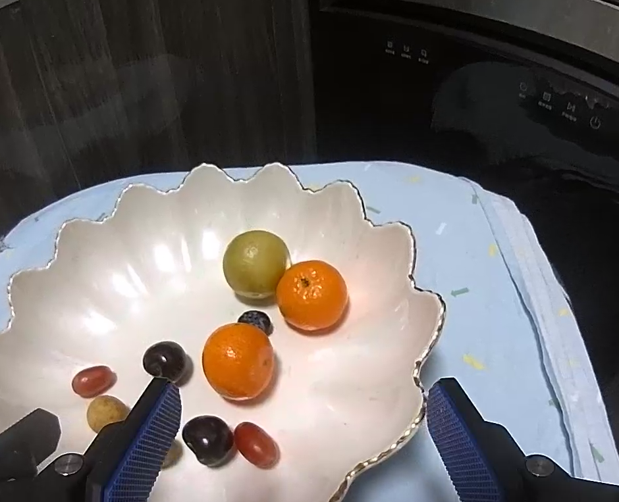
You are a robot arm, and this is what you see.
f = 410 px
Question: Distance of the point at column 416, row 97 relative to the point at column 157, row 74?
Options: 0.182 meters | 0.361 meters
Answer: 0.361 meters

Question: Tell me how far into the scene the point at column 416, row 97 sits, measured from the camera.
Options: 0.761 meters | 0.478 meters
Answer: 0.478 meters

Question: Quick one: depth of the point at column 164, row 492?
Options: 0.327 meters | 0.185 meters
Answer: 0.185 meters

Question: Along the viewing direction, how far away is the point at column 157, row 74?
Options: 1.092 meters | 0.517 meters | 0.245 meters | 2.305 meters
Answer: 0.517 meters

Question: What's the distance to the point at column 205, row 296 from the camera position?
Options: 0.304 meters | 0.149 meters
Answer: 0.304 meters

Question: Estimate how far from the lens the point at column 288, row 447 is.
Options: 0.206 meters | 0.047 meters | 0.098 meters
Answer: 0.206 meters

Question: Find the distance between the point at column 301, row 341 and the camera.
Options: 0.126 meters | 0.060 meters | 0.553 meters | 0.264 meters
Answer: 0.264 meters

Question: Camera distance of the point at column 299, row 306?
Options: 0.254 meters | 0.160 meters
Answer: 0.254 meters

